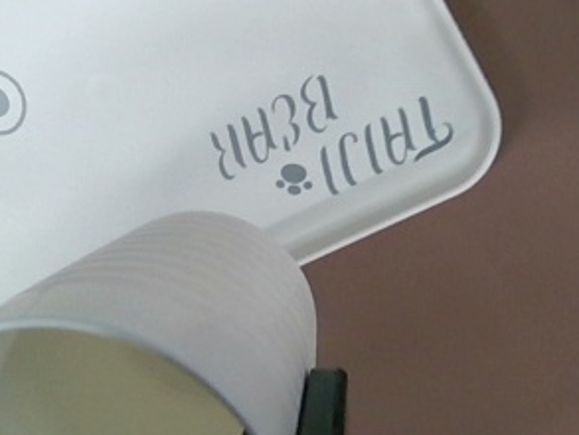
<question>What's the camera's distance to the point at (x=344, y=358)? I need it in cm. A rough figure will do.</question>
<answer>39 centimeters</answer>
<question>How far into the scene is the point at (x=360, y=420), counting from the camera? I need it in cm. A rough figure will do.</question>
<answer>40 centimeters</answer>
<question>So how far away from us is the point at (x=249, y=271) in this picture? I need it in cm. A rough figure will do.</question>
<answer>17 centimeters</answer>
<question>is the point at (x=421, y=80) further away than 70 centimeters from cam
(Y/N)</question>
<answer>N</answer>
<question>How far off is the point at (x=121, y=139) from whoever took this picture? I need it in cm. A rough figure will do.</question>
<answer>36 centimeters</answer>
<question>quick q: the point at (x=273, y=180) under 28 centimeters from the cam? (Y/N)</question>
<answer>N</answer>
